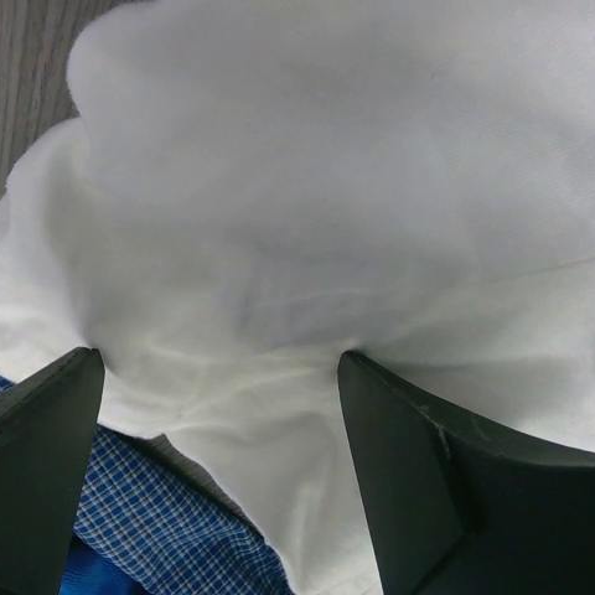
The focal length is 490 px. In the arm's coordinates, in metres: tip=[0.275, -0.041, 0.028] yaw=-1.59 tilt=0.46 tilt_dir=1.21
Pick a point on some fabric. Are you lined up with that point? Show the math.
Fabric: at (151, 527)
Where the gripper would land: (222, 357)
Offset right in the image ≈ -0.035 m
Offset up in the image ≈ -0.133 m
Image right, in the arm's axes = (cos(yaw), sin(yaw)) = (cos(-1.59), sin(-1.59)) = (-0.019, -1.000)
Image up, in the arm's axes = (-sin(yaw), cos(yaw)) = (1.000, -0.019)
Move = offset right × image right + offset up × image up = -0.035 × (-0.019, -1.000) + (-0.133) × (1.000, -0.019) = (-0.132, 0.038) m
Target = tip + move = (0.275, -0.041) + (-0.132, 0.038) = (0.143, -0.003) m
Length of the move = √((-0.132)² + 0.038²) = 0.137 m
Lined up (within 0.02 m)? 0.137 ≥ 0.02, so no
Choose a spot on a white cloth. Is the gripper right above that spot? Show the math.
White cloth: at (286, 182)
Where the gripper would land: (222, 357)
Offset right in the image ≈ 0.013 m
Offset up in the image ≈ 0.058 m
Image right, in the arm's axes = (cos(yaw), sin(yaw)) = (cos(-1.59), sin(-1.59)) = (-0.019, -1.000)
Image up, in the arm's axes = (-sin(yaw), cos(yaw)) = (1.000, -0.019)
Move = offset right × image right + offset up × image up = 0.013 × (-0.019, -1.000) + 0.058 × (1.000, -0.019) = (0.058, -0.014) m
Target = tip + move = (0.275, -0.041) + (0.058, -0.014) = (0.333, -0.055) m
Length of the move = √(0.058² + (-0.014)²) = 0.060 m
Lined up (within 0.02 m)? 0.060 ≥ 0.02, so no
